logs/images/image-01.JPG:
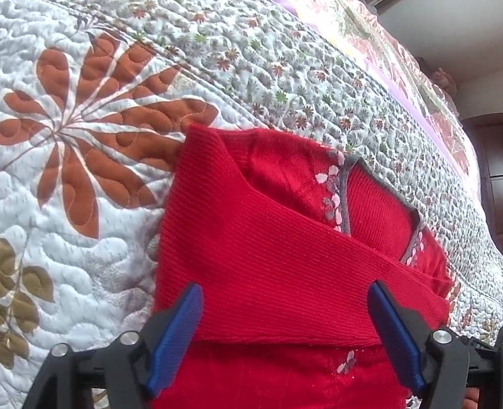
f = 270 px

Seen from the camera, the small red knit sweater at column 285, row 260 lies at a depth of 23.1 cm.
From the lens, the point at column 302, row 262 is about 23.8 cm away.
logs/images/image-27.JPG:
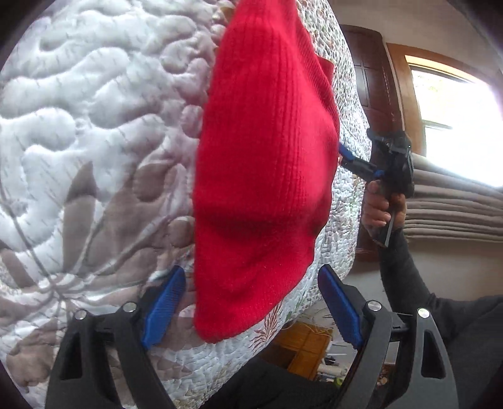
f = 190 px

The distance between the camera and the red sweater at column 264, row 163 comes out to 8.8 cm.
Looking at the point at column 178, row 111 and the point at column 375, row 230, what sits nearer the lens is the point at column 178, row 111.
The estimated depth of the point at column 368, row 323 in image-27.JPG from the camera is 6.7 cm.
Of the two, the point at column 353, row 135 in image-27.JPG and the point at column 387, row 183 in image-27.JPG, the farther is the point at column 353, row 135 in image-27.JPG.
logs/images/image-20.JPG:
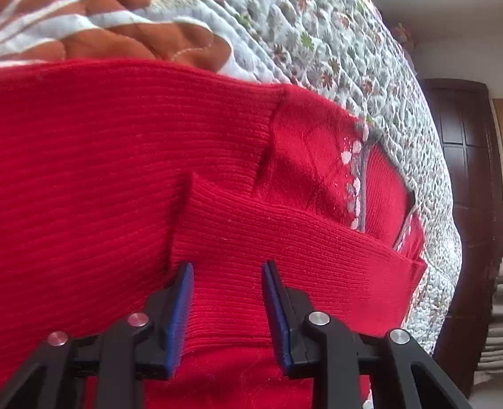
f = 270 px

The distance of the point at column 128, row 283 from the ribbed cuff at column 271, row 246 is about 8.2 cm.
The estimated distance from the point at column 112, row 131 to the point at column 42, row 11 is 5.9 cm.
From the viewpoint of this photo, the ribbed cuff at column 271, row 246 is 15.1 cm away.
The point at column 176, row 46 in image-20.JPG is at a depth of 10.3 cm.
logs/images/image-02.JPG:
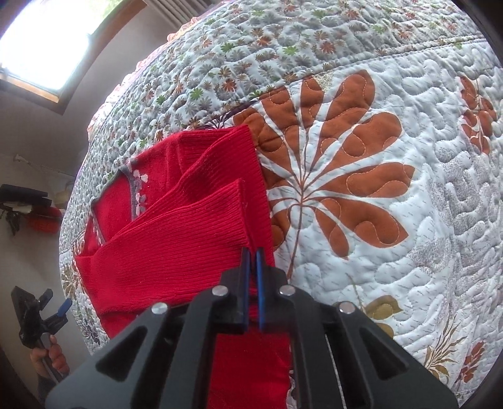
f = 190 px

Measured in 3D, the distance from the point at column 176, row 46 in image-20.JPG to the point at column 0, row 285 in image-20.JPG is 11.9 cm.
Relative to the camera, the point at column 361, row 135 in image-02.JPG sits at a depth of 12.0 cm.
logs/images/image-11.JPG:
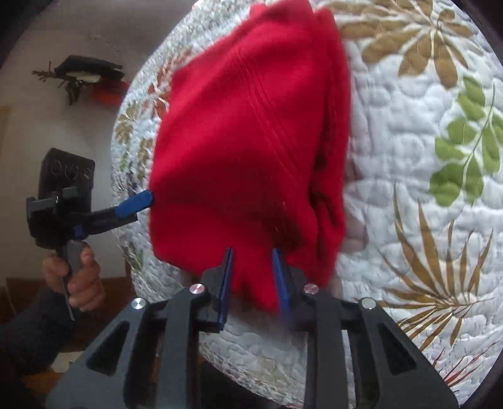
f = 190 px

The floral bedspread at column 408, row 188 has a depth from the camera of 8.7 cm.
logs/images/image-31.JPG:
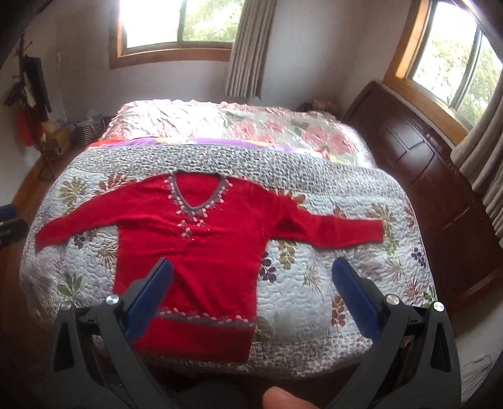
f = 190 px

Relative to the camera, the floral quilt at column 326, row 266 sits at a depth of 54.0 cm.
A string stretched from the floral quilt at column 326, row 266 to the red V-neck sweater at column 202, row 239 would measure 38.1 cm.
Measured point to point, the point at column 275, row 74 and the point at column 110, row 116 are 207.5 cm apart.
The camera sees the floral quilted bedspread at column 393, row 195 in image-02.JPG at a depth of 10.8 cm.
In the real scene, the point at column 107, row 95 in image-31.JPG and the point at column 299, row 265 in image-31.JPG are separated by 263.2 cm, point to point.
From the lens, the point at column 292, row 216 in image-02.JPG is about 14.2 cm away.
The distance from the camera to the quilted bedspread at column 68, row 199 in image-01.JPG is 15.2 cm.
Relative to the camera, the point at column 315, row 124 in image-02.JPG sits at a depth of 13.5 cm.
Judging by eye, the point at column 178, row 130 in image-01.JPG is 20.3 cm from the camera.
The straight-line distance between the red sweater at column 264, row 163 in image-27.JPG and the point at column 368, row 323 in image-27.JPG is 9.0 cm.
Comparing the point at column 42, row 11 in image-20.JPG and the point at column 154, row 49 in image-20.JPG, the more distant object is the point at column 154, row 49 in image-20.JPG.
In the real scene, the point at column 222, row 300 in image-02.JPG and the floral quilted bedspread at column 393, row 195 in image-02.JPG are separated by 12.5 cm, point to point.
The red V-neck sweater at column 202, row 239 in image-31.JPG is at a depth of 51.0 cm.
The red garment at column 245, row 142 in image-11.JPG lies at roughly 10.6 cm from the camera.
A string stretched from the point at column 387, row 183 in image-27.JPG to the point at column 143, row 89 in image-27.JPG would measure 36.2 cm.
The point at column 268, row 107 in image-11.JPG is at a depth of 9.5 cm.
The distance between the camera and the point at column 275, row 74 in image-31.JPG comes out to 163.7 cm.
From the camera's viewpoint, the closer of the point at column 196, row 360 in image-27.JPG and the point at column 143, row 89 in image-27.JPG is the point at column 143, row 89 in image-27.JPG.
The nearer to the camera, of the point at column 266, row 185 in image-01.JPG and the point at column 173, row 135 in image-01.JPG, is the point at column 173, row 135 in image-01.JPG.
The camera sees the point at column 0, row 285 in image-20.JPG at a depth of 5.7 cm.
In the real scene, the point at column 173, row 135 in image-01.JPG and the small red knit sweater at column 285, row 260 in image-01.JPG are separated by 14.3 cm, point to point.
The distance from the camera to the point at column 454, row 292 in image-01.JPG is 41.9 cm.
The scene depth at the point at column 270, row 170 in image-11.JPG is 10.3 cm.
